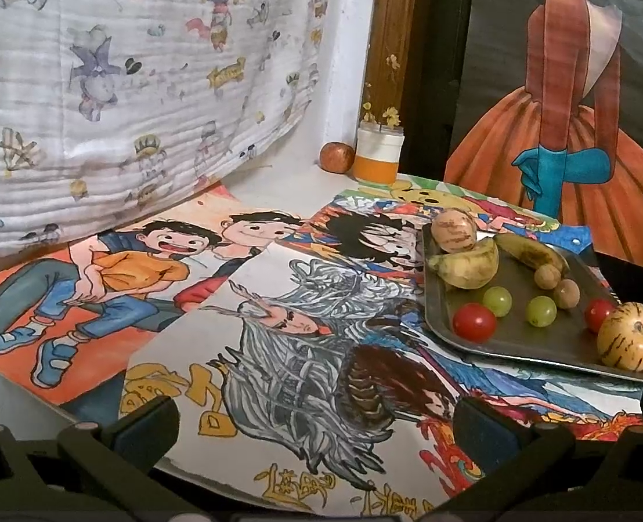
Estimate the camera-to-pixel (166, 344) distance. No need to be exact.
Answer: ~23 cm
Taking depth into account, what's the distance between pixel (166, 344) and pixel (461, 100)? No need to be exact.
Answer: ~96 cm
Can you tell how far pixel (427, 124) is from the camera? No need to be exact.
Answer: ~101 cm
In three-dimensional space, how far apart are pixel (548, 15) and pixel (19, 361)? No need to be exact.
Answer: ~115 cm
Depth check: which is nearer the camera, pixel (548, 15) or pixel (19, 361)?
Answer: pixel (19, 361)
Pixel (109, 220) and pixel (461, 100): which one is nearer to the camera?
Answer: pixel (109, 220)
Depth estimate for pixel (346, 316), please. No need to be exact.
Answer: ~30 cm
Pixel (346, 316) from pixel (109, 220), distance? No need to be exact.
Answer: ~22 cm
